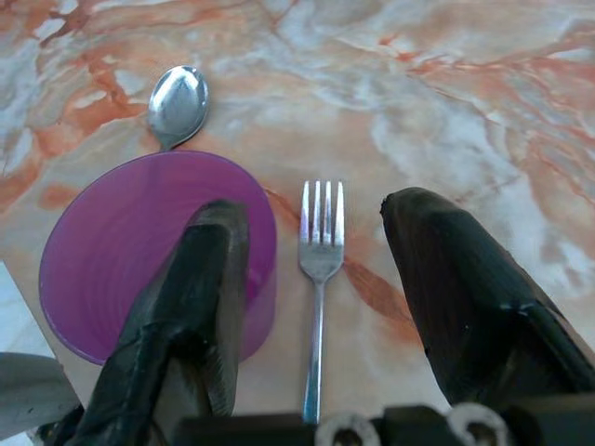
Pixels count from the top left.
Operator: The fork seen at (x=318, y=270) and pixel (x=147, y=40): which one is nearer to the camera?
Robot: fork seen at (x=318, y=270)
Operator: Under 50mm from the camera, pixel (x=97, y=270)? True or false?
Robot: false
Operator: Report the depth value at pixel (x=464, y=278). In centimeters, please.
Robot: 6.3
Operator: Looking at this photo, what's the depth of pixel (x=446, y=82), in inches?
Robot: 9.9
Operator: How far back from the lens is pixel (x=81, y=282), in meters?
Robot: 0.130
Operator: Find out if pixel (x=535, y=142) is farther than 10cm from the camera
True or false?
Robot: true
